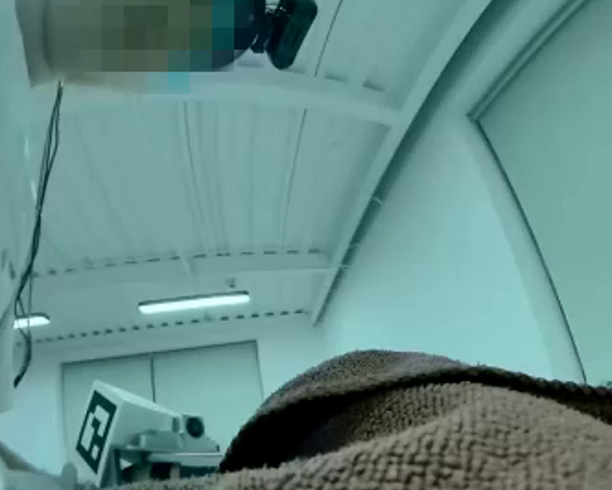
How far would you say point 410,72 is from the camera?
1.554 m

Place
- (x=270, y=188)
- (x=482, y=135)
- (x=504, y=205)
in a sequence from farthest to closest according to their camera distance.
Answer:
(x=270, y=188) > (x=482, y=135) > (x=504, y=205)

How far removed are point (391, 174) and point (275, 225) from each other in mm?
1124

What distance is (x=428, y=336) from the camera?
1.438m

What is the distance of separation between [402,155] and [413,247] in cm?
67.5

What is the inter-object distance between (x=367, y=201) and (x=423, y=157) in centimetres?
63.4

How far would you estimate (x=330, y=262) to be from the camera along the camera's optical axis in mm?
2987

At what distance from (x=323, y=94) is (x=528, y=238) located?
50.27 inches

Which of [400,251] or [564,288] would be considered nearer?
[564,288]

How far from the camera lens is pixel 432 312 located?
4.664 feet

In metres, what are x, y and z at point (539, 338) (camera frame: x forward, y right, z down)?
(0.716, 0.817, 0.302)

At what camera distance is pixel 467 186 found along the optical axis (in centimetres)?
121.2

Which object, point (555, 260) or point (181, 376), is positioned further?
point (181, 376)

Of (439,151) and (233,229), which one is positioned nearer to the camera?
(439,151)

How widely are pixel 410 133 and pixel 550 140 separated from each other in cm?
98.8

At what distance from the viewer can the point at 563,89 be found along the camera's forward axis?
33.27 inches

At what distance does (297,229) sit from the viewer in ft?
8.937

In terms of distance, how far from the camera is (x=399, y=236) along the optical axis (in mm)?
1854

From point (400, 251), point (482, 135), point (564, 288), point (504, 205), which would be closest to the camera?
point (564, 288)

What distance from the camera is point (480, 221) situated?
110.2cm

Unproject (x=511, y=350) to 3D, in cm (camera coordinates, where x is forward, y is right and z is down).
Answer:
(83.6, 79.5, 39.7)

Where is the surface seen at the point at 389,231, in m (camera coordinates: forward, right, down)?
(2.006, 0.590, -0.116)

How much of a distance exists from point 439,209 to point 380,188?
82.5 centimetres
